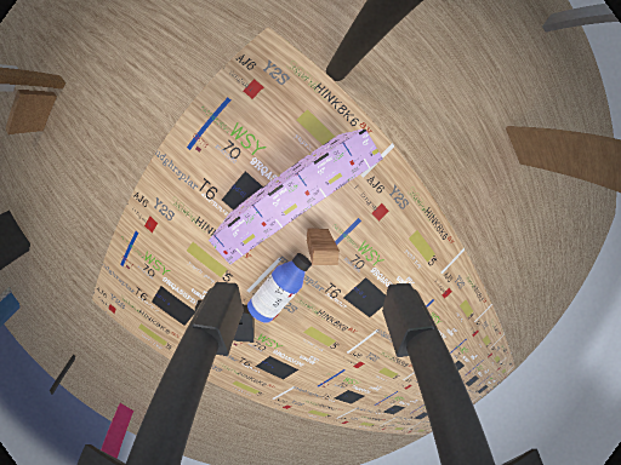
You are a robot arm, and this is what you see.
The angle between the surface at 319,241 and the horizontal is 90 deg.
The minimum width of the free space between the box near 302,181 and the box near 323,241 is 6 cm.
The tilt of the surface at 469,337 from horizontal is 0 deg.
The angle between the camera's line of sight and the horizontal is 69 deg.
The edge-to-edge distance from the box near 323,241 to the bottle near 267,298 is 2 cm.
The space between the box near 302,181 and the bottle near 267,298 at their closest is 8 cm.
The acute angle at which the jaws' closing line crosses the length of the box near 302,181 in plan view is 34 deg.
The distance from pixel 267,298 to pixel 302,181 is 22 cm.
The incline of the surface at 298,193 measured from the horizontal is 0 deg.
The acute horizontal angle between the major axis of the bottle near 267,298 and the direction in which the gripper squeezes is 52 deg.
